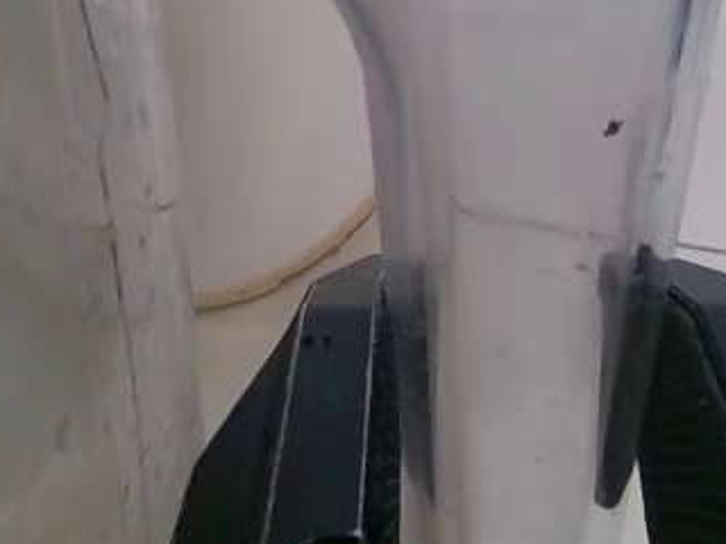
- depth reading for the spot at <591, 456>: 8.8 cm
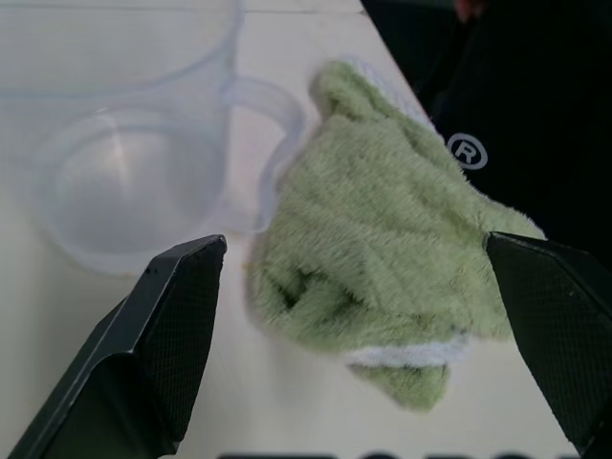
- depth reading for the spot at <365, 147>: 18.8 cm
